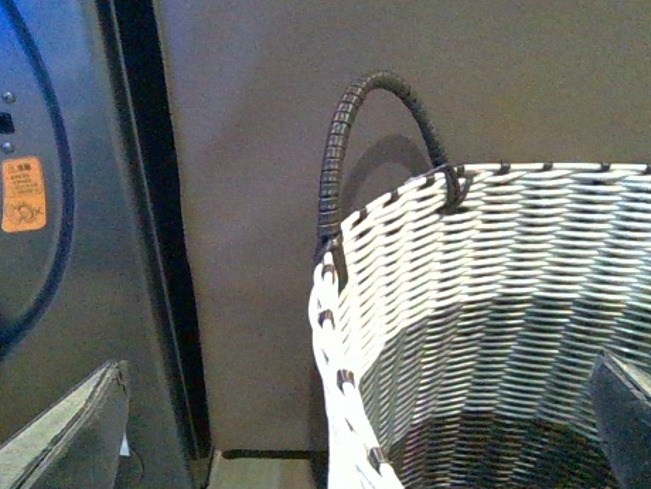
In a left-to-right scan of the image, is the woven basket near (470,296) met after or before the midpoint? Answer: after
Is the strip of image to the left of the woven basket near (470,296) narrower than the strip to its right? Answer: no
